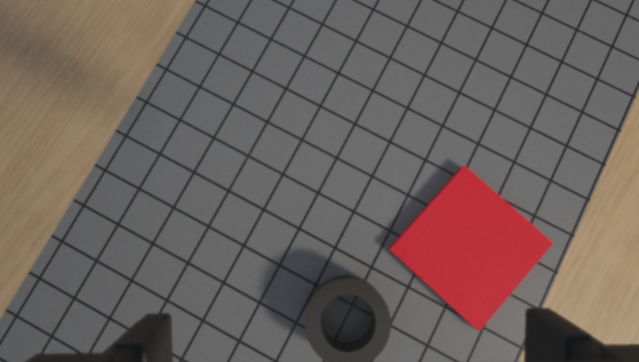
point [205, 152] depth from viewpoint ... 245 mm
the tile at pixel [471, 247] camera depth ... 229 mm
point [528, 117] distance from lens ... 246 mm
